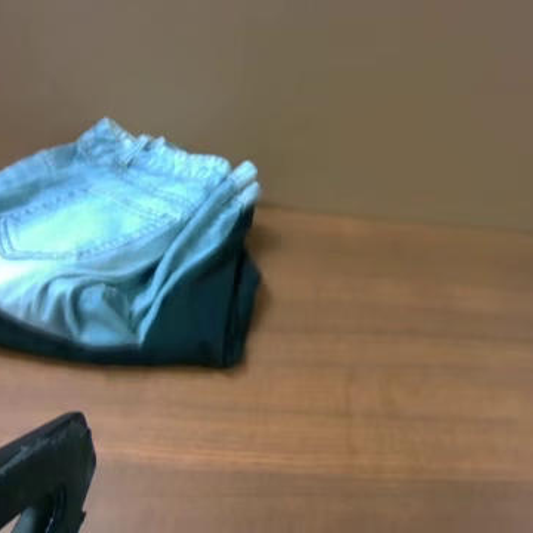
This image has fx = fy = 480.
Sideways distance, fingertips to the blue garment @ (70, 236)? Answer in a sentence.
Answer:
The lateral offset of the blue garment @ (70, 236) from the gripper fingertips is 0.230 metres left.
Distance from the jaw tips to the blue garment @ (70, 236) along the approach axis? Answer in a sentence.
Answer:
Counting only the direction the gripper points, the blue garment @ (70, 236) is ahead of the jaw tips by 0.322 metres.
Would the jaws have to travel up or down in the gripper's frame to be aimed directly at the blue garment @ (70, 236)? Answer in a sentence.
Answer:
In the gripper's frame, pointing straight at the blue garment @ (70, 236) requires the gripper to move down.
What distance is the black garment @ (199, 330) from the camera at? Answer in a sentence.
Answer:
As far as I can tell, the black garment @ (199, 330) is 0.391 metres from the camera.
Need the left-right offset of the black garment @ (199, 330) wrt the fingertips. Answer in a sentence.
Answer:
Lining my fingers up with the black garment @ (199, 330) takes a sideways move of 0.106 metres left.
